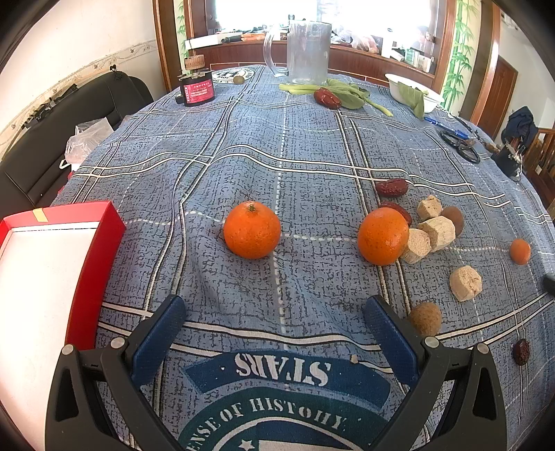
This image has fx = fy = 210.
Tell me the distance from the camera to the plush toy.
I don't see any plush toy in this image.
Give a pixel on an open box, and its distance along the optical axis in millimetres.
(94,278), 99 millimetres
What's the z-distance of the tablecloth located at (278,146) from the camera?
Estimated at 203 millimetres.
